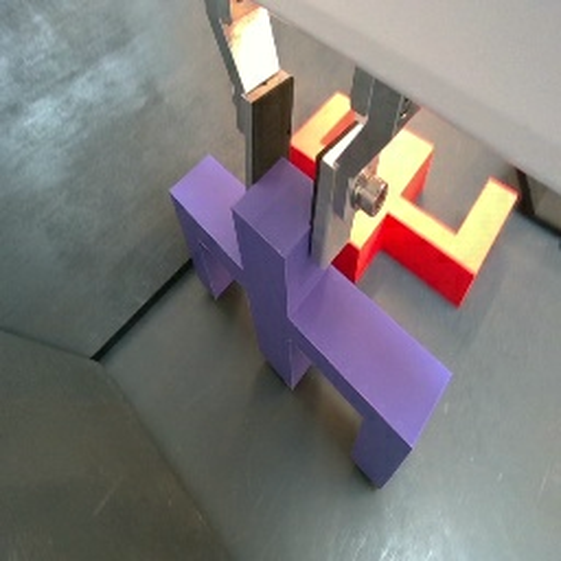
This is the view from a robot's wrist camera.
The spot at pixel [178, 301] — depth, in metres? Approximately 0.253m.
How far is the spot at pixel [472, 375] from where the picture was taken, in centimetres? The spot at pixel [472, 375] sits about 21.3cm away.
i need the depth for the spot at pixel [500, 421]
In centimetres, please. Its depth is about 20.0cm.
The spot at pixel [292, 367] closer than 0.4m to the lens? Yes.
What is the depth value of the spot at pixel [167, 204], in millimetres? Around 253mm.
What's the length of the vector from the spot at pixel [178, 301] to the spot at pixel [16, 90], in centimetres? 14.1cm or so.
